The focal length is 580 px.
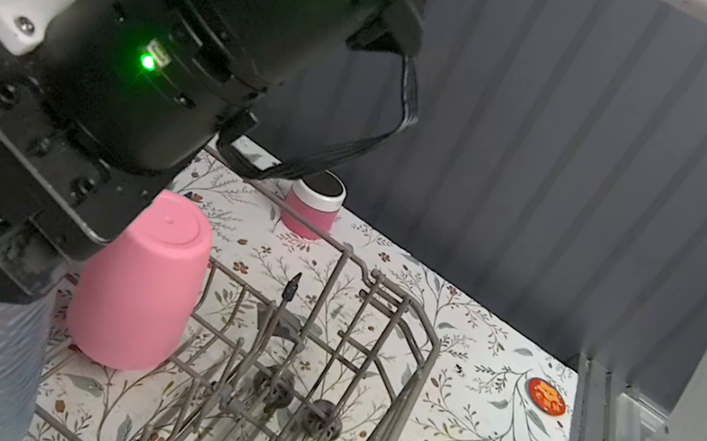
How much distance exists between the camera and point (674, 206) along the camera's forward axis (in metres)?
0.64

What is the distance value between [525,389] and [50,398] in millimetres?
471

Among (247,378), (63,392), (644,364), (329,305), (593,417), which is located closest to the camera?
(63,392)

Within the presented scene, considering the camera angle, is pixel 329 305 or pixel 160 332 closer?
pixel 160 332

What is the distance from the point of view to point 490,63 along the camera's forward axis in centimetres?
67.1

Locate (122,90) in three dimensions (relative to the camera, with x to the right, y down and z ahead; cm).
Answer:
(-6.9, -3.6, 17.9)

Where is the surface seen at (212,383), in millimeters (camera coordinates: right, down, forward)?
(-115, 127, 476)

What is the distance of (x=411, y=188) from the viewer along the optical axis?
76.8cm

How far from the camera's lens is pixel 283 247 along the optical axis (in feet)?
2.13

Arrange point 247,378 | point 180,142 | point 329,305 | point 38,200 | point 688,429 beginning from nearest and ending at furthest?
point 38,200, point 180,142, point 688,429, point 247,378, point 329,305

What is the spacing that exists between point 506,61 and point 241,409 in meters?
0.46

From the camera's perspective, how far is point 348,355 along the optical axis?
562 mm

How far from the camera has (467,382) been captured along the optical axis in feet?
1.99

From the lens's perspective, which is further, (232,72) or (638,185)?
(638,185)

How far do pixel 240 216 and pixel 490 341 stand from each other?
1.065ft

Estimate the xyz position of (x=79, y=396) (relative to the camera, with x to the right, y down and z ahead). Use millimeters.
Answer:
(-198, 120, 422)

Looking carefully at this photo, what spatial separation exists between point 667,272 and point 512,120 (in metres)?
0.25

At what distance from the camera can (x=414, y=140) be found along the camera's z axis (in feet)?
2.44

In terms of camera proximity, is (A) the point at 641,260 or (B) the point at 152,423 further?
(A) the point at 641,260

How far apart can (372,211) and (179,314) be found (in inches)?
17.36

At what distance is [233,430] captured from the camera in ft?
1.46

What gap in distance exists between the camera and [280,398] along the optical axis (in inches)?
18.73

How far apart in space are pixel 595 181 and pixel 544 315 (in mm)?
184
